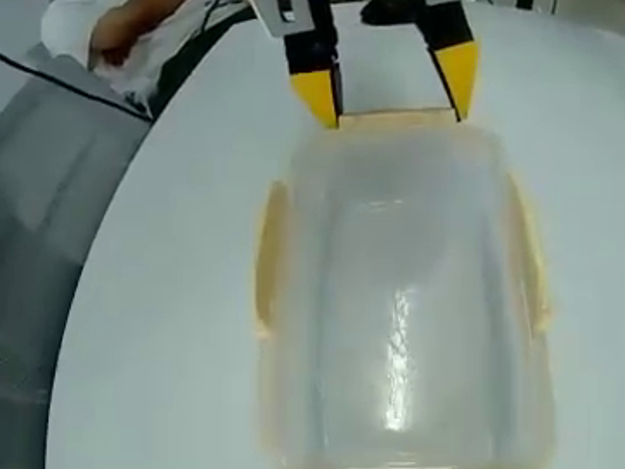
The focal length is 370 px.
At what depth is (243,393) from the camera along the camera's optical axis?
0.647ft

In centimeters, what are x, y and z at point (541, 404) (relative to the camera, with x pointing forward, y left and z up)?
(15.0, -12.1, -8.8)

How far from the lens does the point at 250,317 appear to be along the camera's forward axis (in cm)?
22.4

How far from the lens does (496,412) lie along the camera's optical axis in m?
0.15

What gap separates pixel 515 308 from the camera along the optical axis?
180 mm

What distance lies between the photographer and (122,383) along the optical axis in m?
0.22

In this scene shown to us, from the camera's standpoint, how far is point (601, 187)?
219mm

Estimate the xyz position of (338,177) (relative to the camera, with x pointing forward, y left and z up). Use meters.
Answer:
(0.263, -0.017, 0.042)

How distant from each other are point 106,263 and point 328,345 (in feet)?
0.74

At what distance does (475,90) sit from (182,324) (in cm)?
31.8

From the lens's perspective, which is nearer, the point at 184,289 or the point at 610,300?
the point at 610,300

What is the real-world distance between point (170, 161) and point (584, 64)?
1.559 ft

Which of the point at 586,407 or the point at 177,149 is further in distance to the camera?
the point at 177,149

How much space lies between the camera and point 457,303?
0.18 metres

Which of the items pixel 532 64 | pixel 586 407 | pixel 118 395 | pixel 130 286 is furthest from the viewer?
pixel 532 64

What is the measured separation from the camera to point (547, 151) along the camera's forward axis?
0.25 metres
